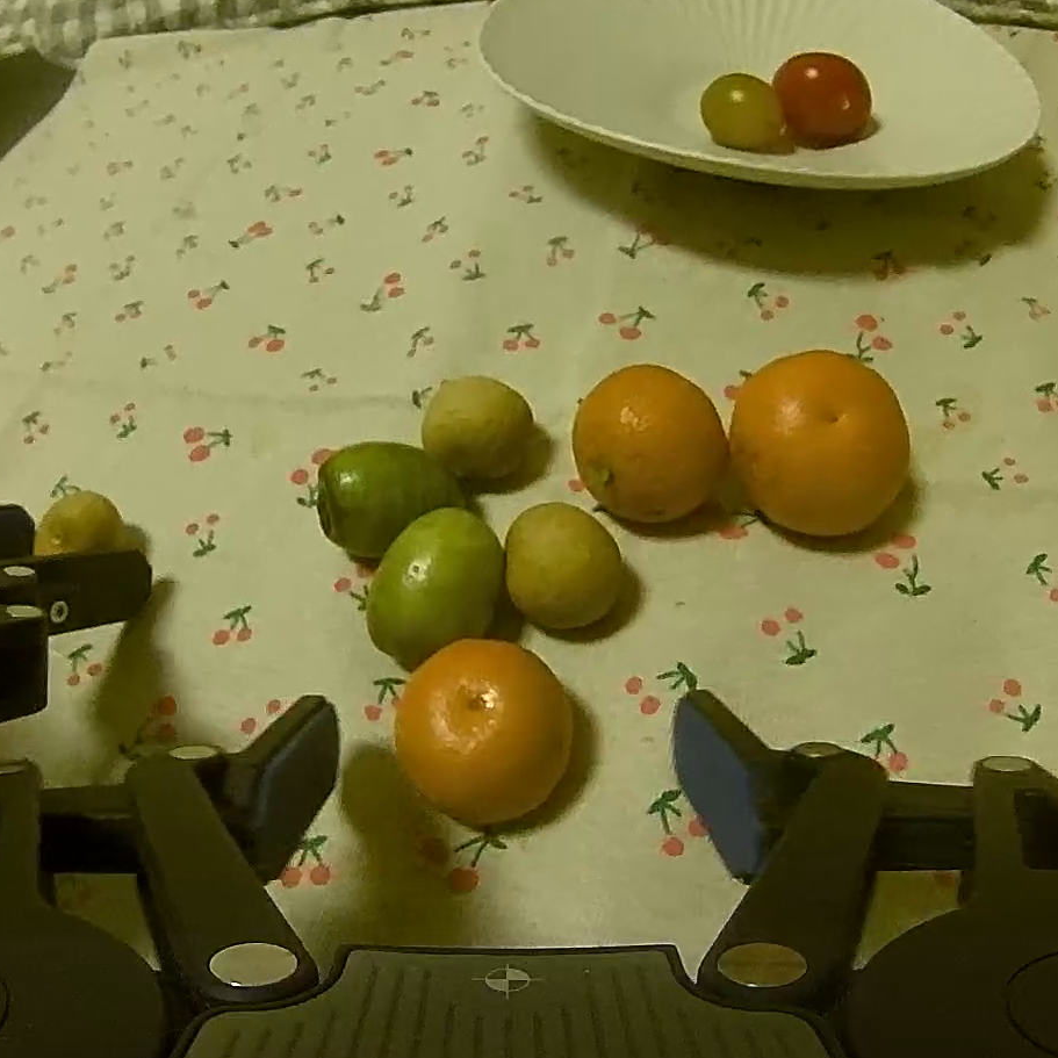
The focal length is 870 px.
Operator: What gripper opening do I need for the yellow-green fruit at 563,558? (Unit: inches) Leave out the unit.
Robot: 1.0
Operator: Distance of the white plate from the lens? (Unit: inches) Leave out the unit.
Robot: 12.5
Operator: Depth reading at the yellow-green fruit at 563,558? (Unit: inches) Leave out the unit.
Robot: 6.9
Operator: Compute the depth of the green fruit at 434,594 in camera coordinates. (Unit: inches) Leave out the unit.
Robot: 6.9
Operator: Distance from the white plate at 614,49 to the green fruit at 434,594? (Unit: inches) Leave out the unit.
Robot: 10.0
